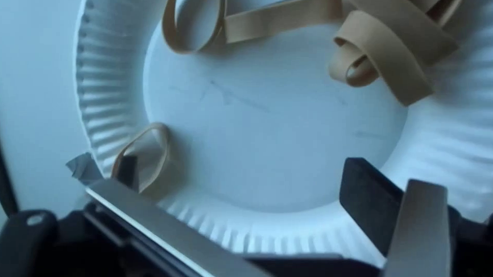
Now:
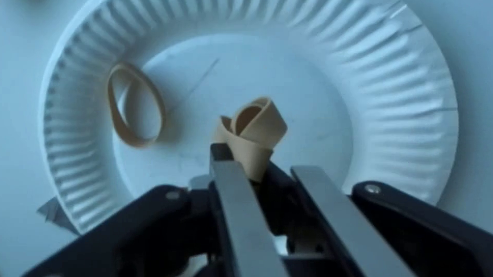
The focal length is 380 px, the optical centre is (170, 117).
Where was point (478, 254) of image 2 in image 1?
on the gripper
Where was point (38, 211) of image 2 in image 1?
[67, 165]
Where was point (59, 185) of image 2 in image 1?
[89, 138]
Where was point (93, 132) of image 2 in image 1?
[130, 89]
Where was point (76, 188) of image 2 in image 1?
[105, 144]
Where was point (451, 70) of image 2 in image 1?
out of view
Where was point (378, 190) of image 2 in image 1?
on the gripper
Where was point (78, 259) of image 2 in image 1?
on the gripper
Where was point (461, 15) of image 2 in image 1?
out of view
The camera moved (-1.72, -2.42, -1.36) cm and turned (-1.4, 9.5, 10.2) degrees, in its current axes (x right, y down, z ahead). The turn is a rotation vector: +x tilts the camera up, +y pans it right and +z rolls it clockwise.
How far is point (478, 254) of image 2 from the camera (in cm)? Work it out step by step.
In image 1: it moves with the camera, so can't triangulate
Depth ≈ 9.5 cm
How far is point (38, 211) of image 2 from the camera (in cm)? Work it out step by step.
In image 1: (67, 165)
Lens distortion: small
Without the rotation = (67, 165) rotated by (1.4, -9.5, -10.2) degrees = (7, 182)
Shift in x = 7 - 38 = -31 px
Pixels from centre = 7 - 170 = -163 px
Depth = (focal length × move right - pixels from centre × move ahead) / shift = (380 × (-1.72) - (-163) × (-1.36)) / (-31) = (-653.6 - 221.68) / (-31) = -875.28 / (-31) = 28.2 cm
